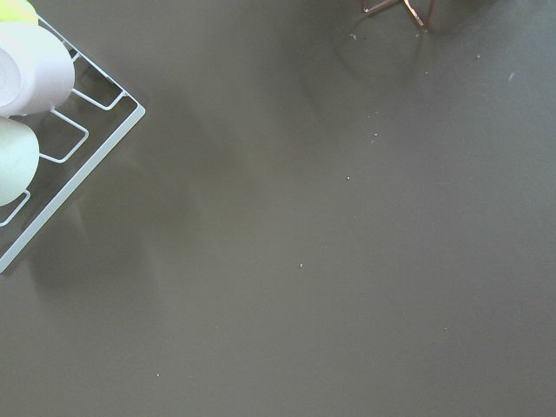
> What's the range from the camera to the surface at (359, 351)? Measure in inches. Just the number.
13.4
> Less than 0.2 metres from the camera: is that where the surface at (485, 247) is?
nope
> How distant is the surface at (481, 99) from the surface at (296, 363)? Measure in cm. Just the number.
28.9
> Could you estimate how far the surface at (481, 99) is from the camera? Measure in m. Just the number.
0.368
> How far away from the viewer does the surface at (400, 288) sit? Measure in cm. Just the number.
34.6
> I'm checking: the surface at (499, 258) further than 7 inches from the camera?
yep
